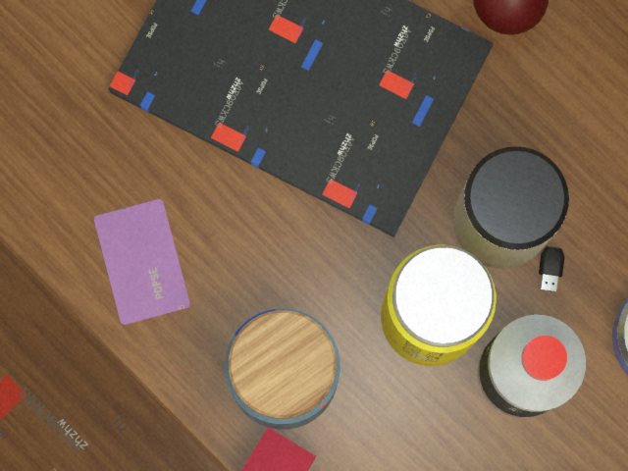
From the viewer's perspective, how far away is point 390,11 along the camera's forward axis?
1503mm

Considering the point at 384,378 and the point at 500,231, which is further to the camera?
the point at 384,378

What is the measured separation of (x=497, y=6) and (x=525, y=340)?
265mm

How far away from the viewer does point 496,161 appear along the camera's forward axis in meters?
1.385

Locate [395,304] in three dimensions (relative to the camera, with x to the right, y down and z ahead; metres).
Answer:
(0.056, 0.047, 1.338)

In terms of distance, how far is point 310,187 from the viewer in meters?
1.482

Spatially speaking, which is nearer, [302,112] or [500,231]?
[500,231]

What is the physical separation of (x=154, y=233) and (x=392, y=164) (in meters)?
0.187

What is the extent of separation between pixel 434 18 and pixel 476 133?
0.310 ft

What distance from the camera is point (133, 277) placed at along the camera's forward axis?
1.481 metres

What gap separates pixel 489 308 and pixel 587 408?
0.176 m

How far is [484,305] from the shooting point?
4.389ft

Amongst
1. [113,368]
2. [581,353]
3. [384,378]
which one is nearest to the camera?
[581,353]

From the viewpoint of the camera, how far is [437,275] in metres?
1.340

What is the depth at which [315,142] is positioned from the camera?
148.7 cm

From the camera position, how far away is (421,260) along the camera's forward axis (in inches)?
52.83

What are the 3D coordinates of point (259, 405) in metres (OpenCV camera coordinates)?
(-0.038, 0.118, 1.365)
